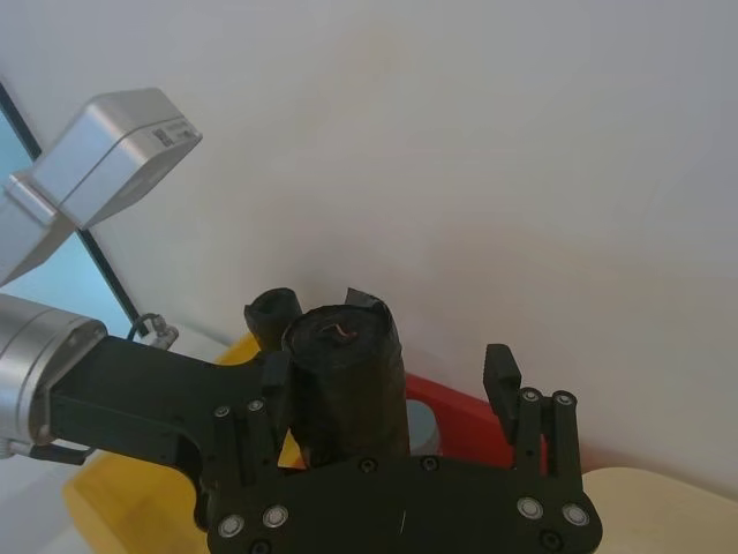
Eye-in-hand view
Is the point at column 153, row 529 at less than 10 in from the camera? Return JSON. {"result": false}
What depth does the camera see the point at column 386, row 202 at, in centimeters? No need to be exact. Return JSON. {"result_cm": 33}
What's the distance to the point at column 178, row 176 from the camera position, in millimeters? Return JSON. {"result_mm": 501}
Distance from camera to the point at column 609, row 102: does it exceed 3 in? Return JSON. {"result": true}
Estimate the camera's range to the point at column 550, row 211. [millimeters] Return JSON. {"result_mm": 250}
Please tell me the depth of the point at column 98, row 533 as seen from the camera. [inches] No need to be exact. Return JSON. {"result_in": 14}
